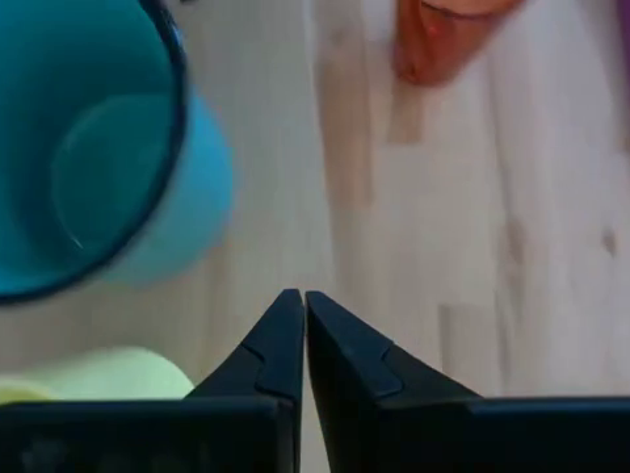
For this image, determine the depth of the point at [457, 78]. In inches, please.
15 inches
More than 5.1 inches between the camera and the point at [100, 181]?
Yes
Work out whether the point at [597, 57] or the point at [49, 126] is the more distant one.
The point at [597, 57]
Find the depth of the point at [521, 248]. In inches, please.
14 inches
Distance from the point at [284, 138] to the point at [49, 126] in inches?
8 inches
